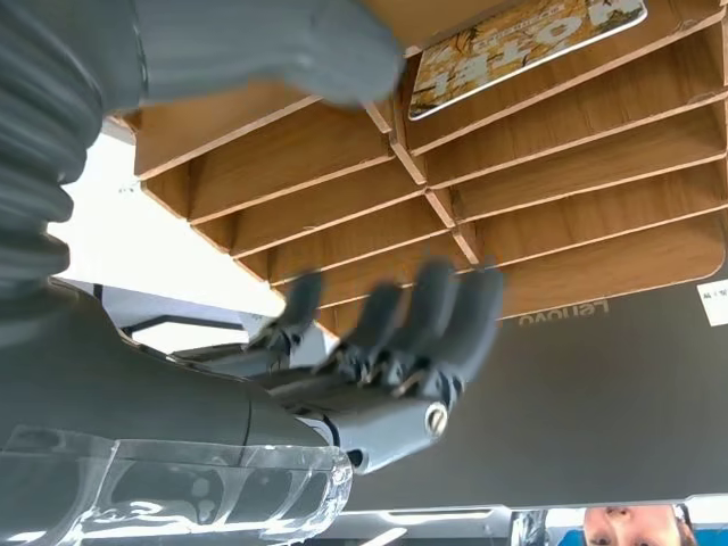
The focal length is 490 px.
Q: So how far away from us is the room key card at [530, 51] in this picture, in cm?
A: 10.6
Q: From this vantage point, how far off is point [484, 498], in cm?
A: 29.0
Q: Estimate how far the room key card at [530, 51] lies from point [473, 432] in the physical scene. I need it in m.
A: 0.262
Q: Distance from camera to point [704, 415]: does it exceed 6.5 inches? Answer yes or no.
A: yes
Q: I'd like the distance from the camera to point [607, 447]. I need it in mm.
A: 271
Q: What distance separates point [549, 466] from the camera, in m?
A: 0.281
